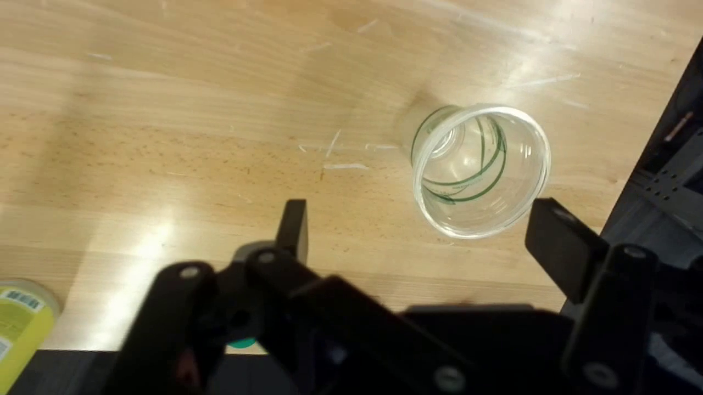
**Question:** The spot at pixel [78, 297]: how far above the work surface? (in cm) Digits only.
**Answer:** 0.0

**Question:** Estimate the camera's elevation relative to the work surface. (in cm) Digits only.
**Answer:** 35.0

